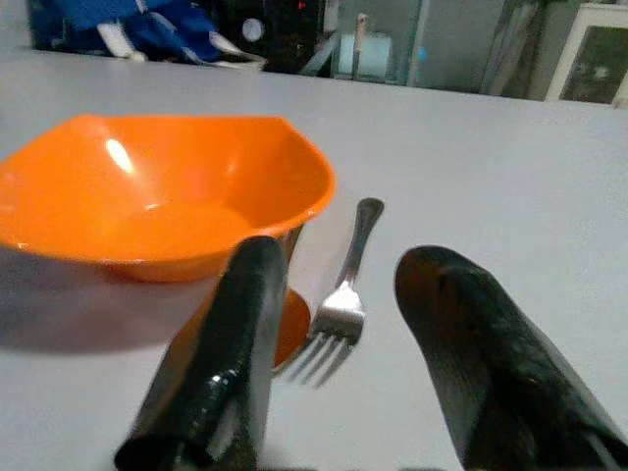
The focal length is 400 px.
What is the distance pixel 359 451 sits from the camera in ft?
0.478

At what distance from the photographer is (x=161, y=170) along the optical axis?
11.03 inches

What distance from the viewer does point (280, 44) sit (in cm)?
86.1

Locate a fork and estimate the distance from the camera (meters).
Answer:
[345,295], 0.211 meters

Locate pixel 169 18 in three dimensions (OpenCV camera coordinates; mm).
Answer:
(-279, -409, 761)

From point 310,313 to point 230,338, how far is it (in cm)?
14.6

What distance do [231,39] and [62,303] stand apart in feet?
2.579

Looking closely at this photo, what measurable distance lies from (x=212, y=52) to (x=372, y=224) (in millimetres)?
648

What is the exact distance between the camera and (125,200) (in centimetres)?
26.6

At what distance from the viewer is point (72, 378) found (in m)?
0.170

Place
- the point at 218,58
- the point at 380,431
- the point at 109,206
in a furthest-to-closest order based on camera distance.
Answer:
the point at 218,58, the point at 109,206, the point at 380,431

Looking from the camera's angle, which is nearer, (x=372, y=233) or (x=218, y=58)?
(x=372, y=233)

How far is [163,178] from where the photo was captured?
0.280 meters

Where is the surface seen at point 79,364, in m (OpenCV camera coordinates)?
(-0.104, 0.059, 0.176)

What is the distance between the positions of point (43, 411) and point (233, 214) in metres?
0.152

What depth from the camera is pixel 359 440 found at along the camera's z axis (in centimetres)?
14.9

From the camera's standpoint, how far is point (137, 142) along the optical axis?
275 mm

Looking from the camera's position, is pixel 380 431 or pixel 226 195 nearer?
pixel 380 431
